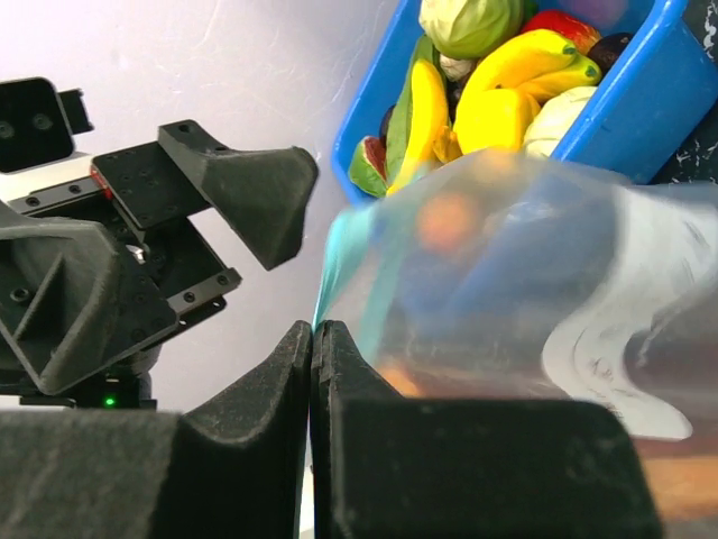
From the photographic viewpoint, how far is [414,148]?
1.687 ft

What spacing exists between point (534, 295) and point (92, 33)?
1.906 feet

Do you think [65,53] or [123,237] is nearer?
[123,237]

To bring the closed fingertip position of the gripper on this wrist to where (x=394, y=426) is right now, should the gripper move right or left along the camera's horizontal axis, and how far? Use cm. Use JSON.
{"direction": "right", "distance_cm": 1.6}

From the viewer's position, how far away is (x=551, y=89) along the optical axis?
43.2cm

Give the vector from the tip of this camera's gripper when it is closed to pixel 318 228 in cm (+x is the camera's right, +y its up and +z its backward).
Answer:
(-4.8, 7.9, -57.1)

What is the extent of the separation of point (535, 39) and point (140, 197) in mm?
341

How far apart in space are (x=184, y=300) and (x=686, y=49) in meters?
0.35

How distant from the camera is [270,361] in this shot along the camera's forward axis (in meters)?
0.11

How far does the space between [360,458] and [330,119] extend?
0.71m

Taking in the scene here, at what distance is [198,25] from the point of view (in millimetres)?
603

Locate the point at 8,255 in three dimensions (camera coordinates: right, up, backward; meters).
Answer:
(-0.140, 0.006, -0.188)

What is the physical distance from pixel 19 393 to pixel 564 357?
1.016 ft

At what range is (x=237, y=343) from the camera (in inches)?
27.57

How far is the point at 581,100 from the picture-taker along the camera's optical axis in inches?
14.57

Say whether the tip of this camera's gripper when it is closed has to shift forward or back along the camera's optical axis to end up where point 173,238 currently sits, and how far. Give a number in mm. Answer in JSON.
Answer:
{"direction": "forward", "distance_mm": 105}

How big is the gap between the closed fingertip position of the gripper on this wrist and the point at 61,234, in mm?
87

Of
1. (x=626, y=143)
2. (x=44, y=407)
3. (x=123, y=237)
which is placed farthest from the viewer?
(x=626, y=143)

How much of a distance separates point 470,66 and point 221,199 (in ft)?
1.33

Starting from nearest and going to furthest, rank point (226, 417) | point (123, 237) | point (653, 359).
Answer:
point (226, 417) < point (123, 237) < point (653, 359)

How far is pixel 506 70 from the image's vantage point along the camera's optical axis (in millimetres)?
459

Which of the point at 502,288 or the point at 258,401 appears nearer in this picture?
the point at 258,401

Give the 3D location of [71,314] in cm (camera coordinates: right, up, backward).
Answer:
(-10.7, -1.7, -17.6)

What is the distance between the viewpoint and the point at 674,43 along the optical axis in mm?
314

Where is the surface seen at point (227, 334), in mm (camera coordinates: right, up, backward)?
(-190, -93, -691)

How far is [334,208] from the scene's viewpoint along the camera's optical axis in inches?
28.56

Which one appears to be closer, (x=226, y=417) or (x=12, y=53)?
(x=226, y=417)
